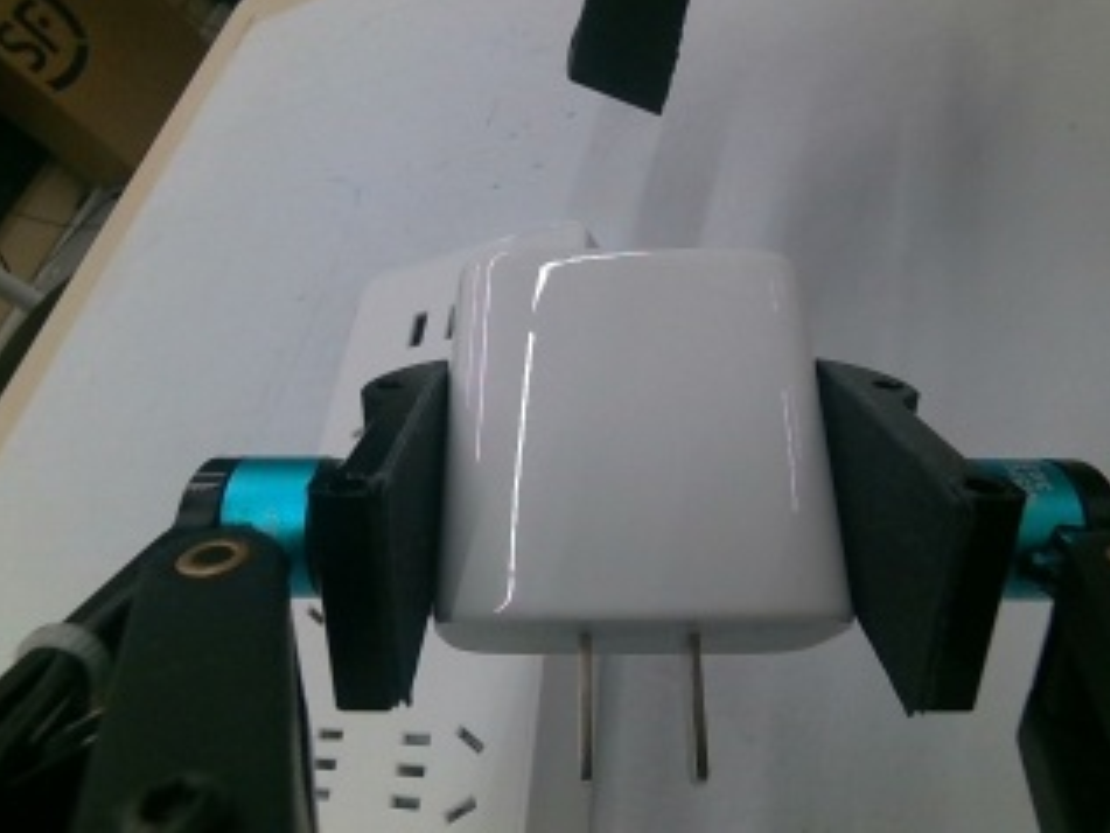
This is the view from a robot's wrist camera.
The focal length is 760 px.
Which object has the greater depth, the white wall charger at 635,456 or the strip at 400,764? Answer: From the camera's viewpoint, the farther of the white wall charger at 635,456 and the strip at 400,764 is the strip.
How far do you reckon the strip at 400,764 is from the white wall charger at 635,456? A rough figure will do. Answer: The real-world distance between the strip at 400,764 and the white wall charger at 635,456 is approximately 12 cm.
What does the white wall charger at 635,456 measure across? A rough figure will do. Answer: The width of the white wall charger at 635,456 is 4 cm.
